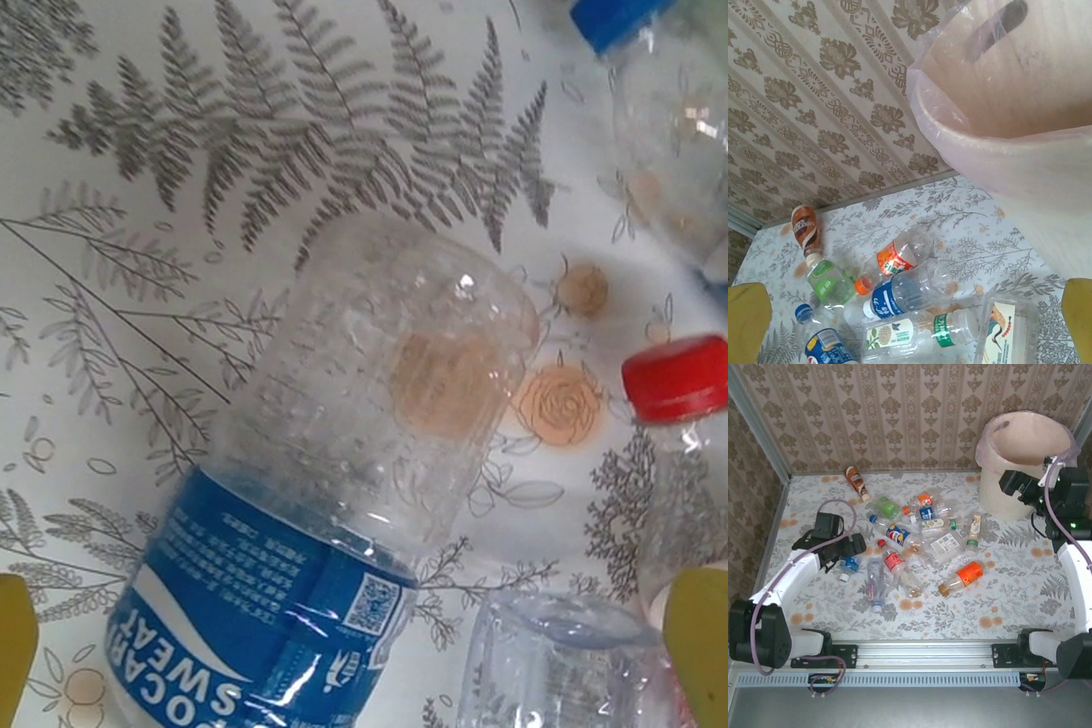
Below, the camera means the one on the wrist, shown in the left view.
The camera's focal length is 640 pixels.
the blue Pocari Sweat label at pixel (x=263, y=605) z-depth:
0.13 m
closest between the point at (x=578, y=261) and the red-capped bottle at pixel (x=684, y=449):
The red-capped bottle at pixel (x=684, y=449)
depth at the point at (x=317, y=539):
0.13 m
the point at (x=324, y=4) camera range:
0.20 m
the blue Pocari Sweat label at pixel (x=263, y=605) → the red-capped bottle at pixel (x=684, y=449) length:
0.13 m
